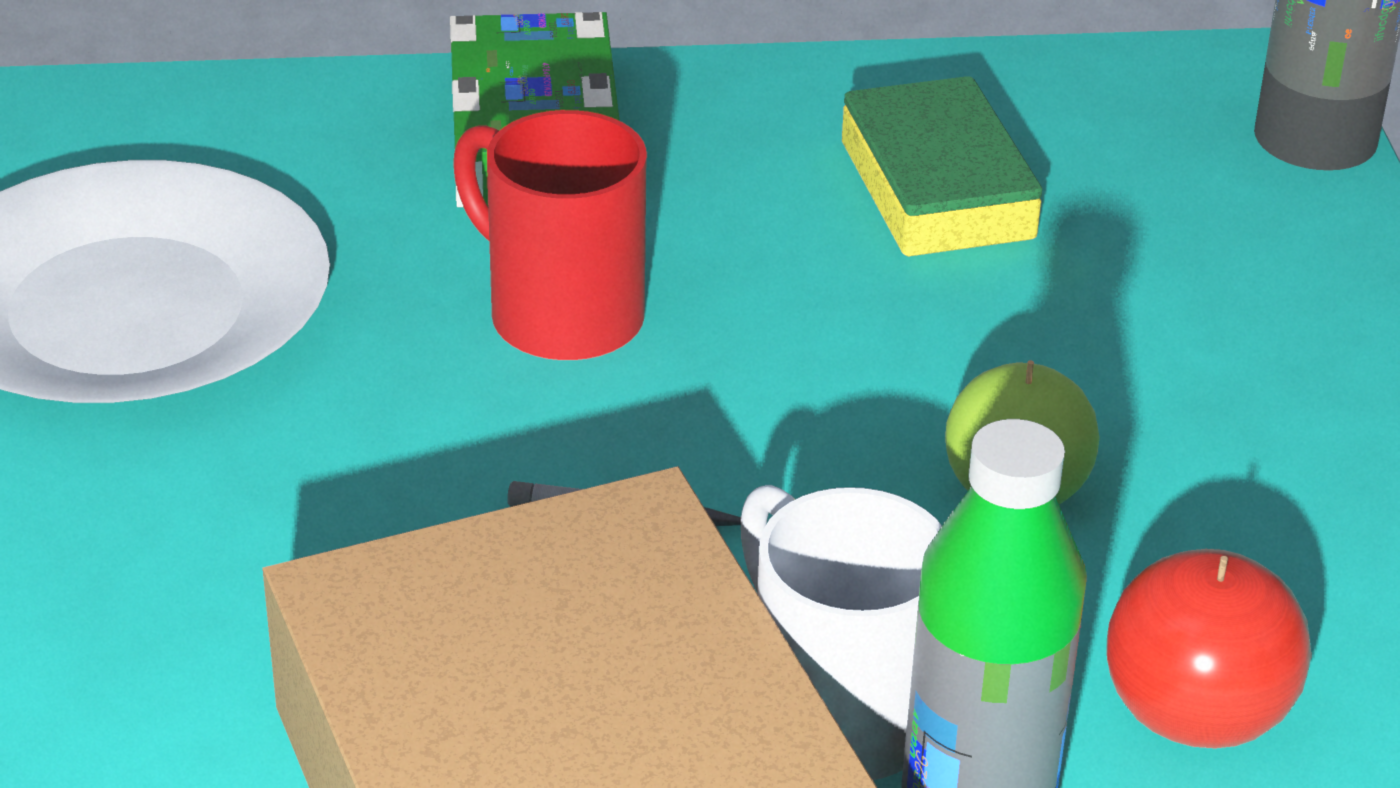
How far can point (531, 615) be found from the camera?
3.346 feet

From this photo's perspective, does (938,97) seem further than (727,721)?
Yes

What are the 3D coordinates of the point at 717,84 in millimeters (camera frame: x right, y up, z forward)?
(9, 154, 1433)

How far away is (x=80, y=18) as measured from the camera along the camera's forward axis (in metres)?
2.980

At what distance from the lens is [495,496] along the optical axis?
1.181 metres

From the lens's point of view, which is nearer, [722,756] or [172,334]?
[722,756]

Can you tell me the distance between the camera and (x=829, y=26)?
118.02 inches

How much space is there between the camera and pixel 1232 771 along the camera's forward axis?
3.499 ft

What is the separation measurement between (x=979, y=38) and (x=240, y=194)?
39.6 cm

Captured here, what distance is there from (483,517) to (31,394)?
0.244 meters

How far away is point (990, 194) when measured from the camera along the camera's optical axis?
51.57 inches

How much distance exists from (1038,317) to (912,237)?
7.1 centimetres

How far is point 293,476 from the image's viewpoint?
1188mm

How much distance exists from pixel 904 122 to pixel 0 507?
45.8cm

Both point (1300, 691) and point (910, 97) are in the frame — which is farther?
point (910, 97)

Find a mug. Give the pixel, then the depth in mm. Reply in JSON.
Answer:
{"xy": [845, 572], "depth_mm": 1083}

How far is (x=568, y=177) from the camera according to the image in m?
1.273

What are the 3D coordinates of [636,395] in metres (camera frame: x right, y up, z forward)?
(-0.027, -0.001, 1.235)
